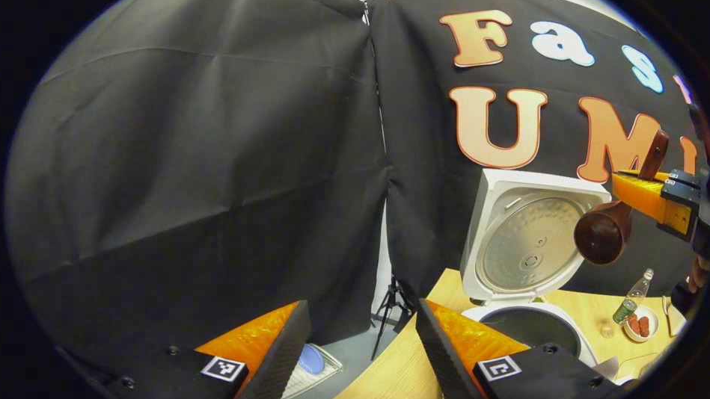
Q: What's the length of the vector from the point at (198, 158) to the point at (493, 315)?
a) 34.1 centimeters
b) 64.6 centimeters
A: b
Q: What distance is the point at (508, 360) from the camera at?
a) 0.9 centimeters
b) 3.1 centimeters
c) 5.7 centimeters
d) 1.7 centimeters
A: c
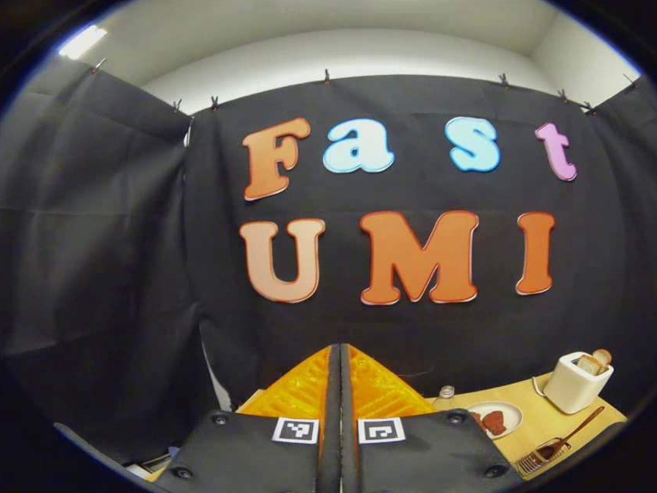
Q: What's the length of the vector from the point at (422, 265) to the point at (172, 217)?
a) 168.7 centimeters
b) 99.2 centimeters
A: b
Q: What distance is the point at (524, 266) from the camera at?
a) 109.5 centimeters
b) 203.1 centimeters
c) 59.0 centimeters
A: c
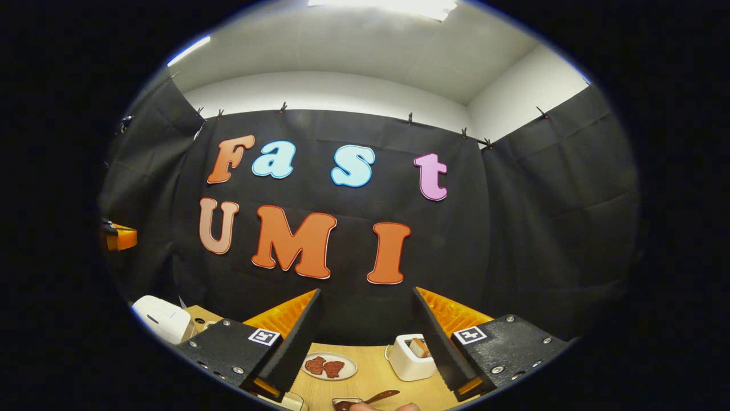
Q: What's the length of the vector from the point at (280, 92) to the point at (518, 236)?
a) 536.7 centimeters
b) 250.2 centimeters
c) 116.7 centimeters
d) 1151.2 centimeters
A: b
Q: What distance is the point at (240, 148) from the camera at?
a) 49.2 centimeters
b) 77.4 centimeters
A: b
